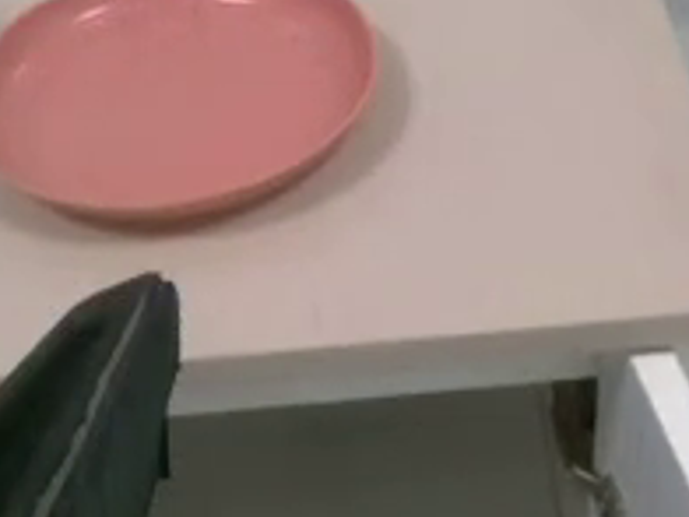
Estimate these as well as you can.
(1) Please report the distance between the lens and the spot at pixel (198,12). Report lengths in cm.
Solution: 55.3 cm
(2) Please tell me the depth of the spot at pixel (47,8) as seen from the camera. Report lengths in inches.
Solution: 21.4 in
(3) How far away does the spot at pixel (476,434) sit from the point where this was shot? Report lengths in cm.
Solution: 80.6 cm
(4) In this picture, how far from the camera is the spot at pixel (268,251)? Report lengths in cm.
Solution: 44.4 cm
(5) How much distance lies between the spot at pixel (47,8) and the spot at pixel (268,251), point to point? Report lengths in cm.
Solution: 17.9 cm
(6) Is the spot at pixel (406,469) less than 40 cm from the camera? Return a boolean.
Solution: false
